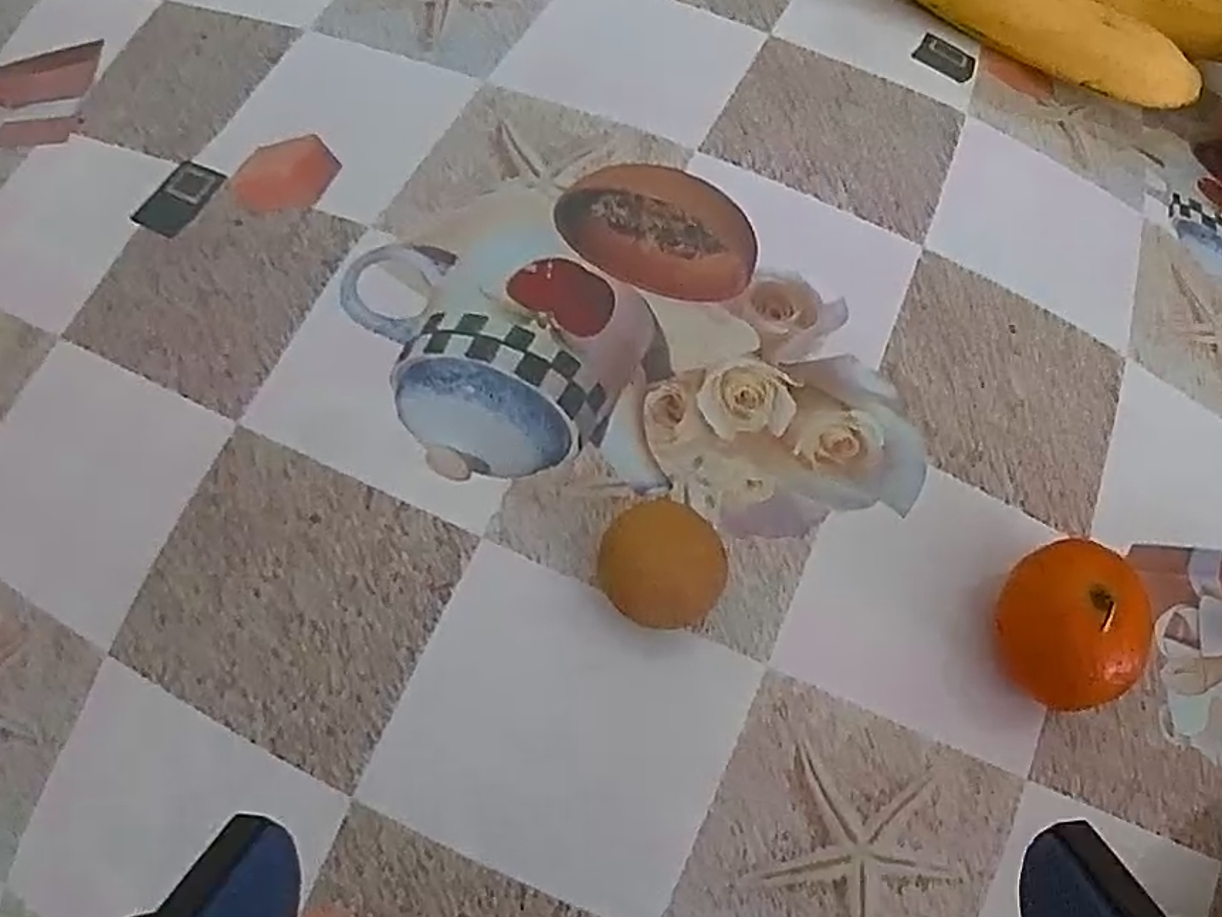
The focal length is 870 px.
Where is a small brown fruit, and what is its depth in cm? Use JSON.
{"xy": [663, 562], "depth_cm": 16.8}
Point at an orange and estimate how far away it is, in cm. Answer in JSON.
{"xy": [1075, 626], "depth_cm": 16.4}
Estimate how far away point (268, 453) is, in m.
0.185
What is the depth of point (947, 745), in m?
0.182
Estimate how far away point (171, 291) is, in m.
0.194
